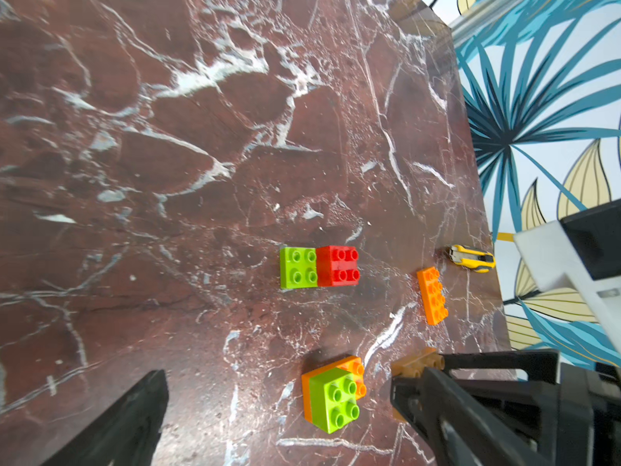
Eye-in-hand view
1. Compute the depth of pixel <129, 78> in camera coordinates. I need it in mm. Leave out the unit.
165
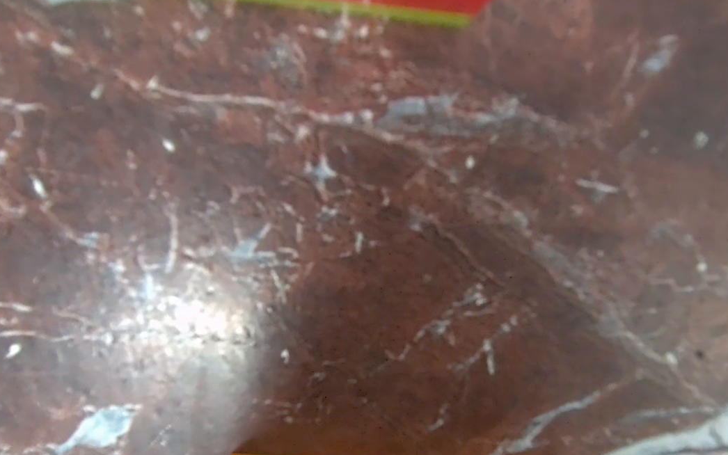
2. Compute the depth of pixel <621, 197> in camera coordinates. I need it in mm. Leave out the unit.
73
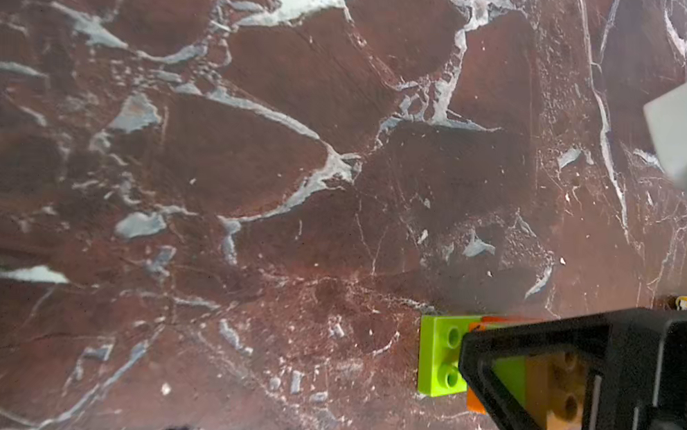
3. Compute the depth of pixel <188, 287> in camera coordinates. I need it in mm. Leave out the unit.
162
